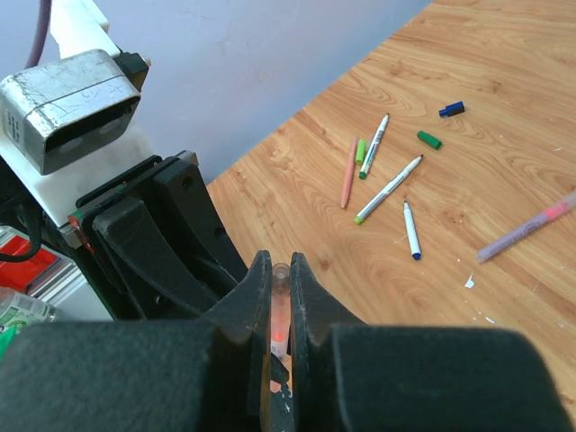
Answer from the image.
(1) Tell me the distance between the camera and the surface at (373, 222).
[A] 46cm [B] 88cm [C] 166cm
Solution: A
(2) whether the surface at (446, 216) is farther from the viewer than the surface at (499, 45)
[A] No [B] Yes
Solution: A
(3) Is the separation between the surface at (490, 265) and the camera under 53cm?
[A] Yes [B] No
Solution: A
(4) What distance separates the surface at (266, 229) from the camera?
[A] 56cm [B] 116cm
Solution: A
